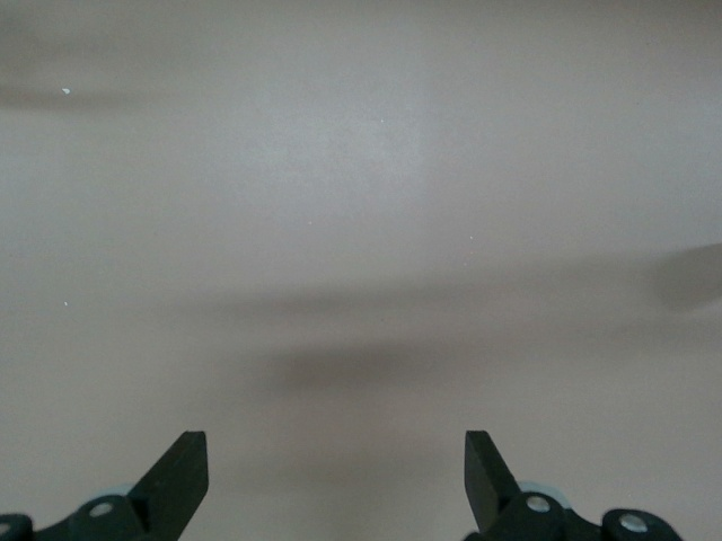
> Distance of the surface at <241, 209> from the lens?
51.6 cm
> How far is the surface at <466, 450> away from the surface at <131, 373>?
51.0 cm
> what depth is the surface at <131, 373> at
54.2 cm
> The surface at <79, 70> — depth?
48.3 cm
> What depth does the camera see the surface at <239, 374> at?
54.9 cm
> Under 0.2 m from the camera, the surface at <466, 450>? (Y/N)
Y
